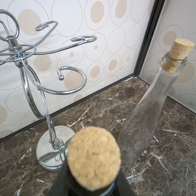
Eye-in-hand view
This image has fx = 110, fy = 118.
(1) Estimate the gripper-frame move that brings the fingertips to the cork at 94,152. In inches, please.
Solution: I'd say 0.1 inches to the right, 1.5 inches up and 0.9 inches back.
